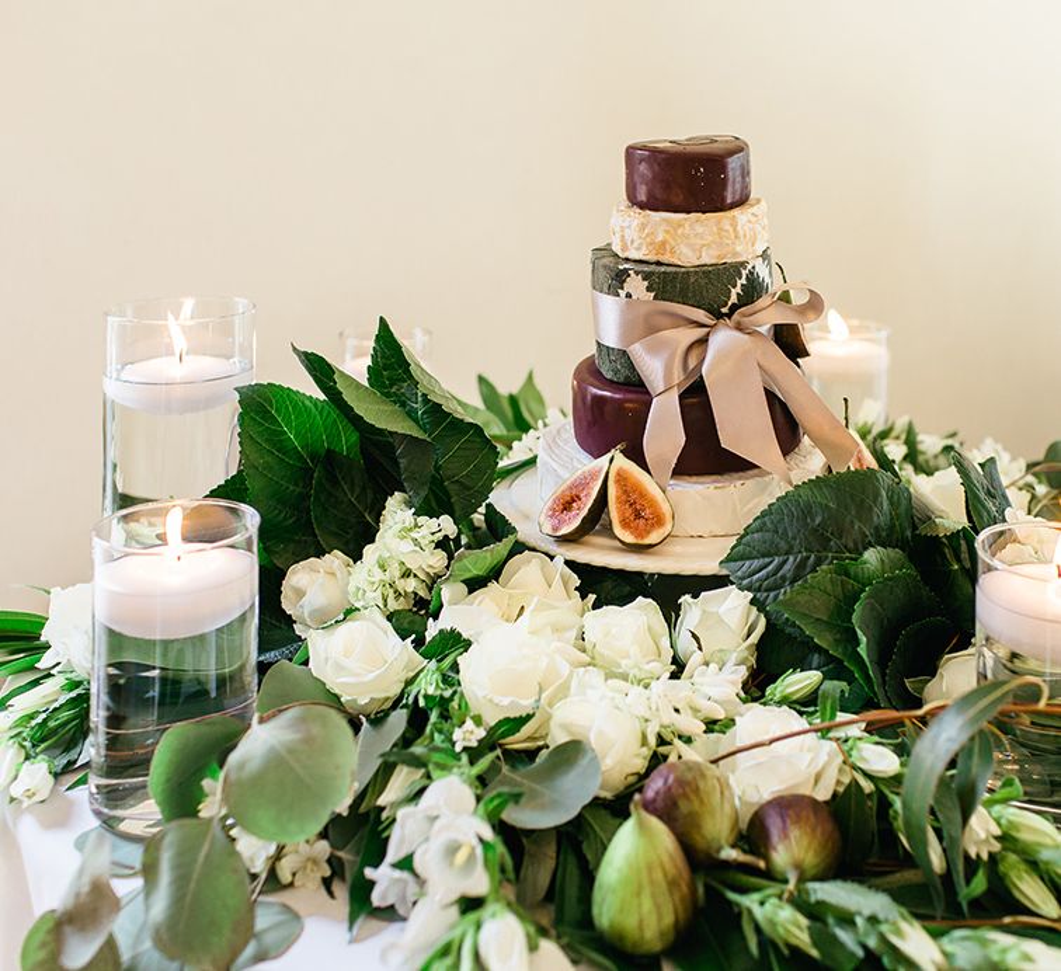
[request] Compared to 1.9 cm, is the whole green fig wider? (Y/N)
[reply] Y.
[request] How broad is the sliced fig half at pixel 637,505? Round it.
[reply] About 4 cm.
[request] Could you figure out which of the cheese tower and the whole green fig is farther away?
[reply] The farther one is the cheese tower.
